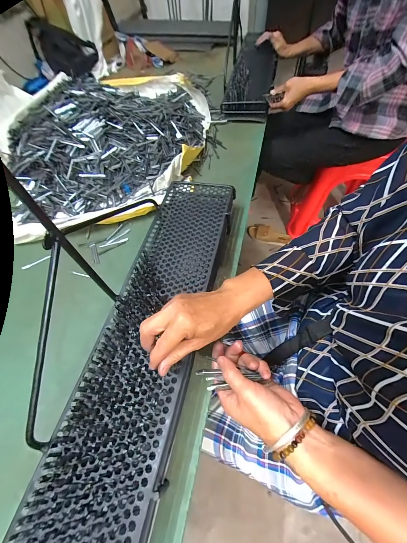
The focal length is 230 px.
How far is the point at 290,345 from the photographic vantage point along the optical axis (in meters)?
0.381

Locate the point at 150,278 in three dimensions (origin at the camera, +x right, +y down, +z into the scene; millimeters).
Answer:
(-93, 12, 398)

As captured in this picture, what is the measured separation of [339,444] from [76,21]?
62.47 inches

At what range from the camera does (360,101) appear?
67.4 cm

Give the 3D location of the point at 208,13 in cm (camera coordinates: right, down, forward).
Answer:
(3.6, -176.5, 156.6)

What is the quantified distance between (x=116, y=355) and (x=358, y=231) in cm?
36.2

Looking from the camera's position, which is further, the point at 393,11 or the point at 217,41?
the point at 217,41

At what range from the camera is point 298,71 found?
149.4 centimetres

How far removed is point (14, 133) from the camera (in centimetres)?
70.9

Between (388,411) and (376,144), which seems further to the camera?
(376,144)

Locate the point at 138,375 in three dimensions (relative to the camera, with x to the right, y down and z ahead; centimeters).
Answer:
(-8.8, 14.1, 31.1)

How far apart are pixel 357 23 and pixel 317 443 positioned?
107.7 cm

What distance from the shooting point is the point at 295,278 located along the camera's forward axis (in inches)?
11.80

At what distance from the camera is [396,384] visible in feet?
0.648

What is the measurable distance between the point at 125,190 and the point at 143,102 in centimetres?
40.7

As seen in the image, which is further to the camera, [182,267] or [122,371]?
[182,267]

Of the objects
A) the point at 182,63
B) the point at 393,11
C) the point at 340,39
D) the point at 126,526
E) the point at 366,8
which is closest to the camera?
the point at 126,526

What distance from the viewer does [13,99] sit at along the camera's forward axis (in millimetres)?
963

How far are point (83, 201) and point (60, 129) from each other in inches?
9.64

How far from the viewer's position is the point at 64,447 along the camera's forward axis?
0.275 metres

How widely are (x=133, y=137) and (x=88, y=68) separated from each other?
2.570ft

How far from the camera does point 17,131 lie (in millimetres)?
702

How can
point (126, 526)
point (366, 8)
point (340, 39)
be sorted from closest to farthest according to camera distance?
1. point (126, 526)
2. point (366, 8)
3. point (340, 39)
